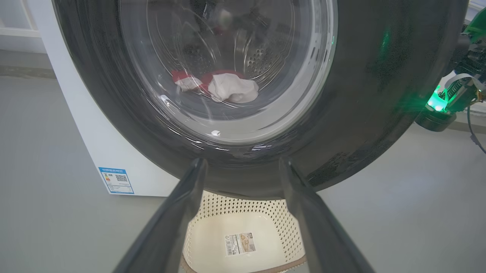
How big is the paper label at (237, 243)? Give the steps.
True size ≈ 8.0 cm
Endpoints: (225, 246), (253, 241)
Size in pixels = √((253 − 225)² + (246 − 241)²) = 28 px
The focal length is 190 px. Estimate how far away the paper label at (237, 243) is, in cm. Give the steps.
Depth = focal length × true size ÷ size in pixels = 190 × 8.0 ÷ 28 = 54.3 cm
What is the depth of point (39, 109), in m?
0.814
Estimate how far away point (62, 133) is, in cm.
73.0
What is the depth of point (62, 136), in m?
0.721
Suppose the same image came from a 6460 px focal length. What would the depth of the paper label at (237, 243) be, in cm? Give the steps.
Depth = focal length × true size ÷ size in pixels = 6460 × 8.0 ÷ 28 = 1845.7 cm
